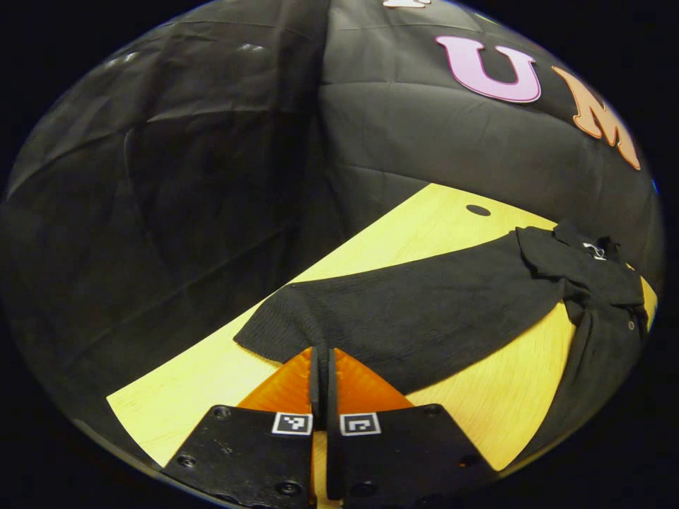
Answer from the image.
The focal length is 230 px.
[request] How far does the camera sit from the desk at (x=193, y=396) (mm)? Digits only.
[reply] 108
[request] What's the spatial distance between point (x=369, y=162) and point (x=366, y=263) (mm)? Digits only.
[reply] 568
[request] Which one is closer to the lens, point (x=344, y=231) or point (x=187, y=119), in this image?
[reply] point (x=187, y=119)
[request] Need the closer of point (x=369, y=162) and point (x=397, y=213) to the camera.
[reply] point (x=397, y=213)
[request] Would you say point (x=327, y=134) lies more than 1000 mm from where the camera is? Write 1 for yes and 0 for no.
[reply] 0
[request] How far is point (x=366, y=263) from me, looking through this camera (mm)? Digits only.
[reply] 252
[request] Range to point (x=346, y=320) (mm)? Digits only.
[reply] 177
